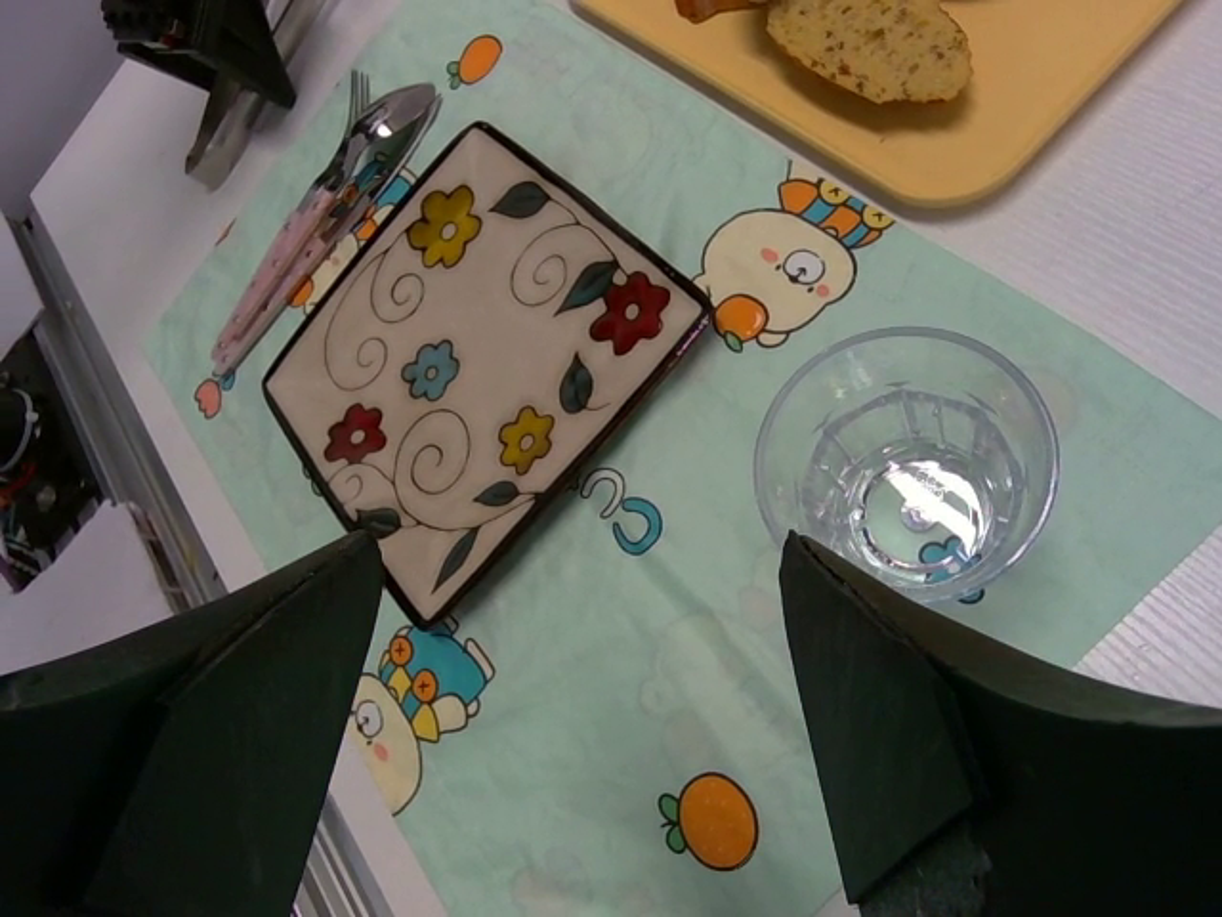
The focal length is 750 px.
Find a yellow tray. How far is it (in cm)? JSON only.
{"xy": [1041, 52], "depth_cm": 31.0}
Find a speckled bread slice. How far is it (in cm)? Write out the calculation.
Location: (884, 48)
Opposite edges: (785, 51), (969, 51)
Apparent size = 969 - 785 = 184 px
Real size ≈ 7.7 cm
Depth = focal length · real size / apparent size = 750 · 7.7 / 184 = 31.4 cm
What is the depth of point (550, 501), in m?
0.349
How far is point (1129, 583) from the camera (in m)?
0.256
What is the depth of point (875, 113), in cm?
33.7
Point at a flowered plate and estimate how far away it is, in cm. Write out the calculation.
Location: (503, 323)
Opposite edges: (335, 508), (600, 210)
Apparent size = √((600 - 335)² + (508 - 210)²) = 399 px
Real size ≈ 21.2 cm
Depth = focal length · real size / apparent size = 750 · 21.2 / 399 = 39.8 cm
